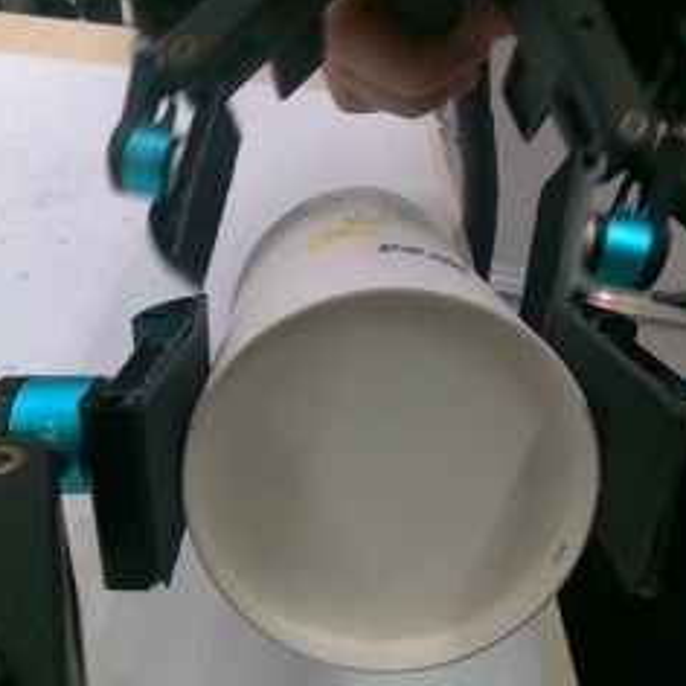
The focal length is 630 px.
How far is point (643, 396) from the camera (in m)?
0.081
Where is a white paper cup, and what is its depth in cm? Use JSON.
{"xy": [390, 466], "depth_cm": 8.3}
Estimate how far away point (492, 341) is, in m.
0.079
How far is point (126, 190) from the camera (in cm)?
14.1
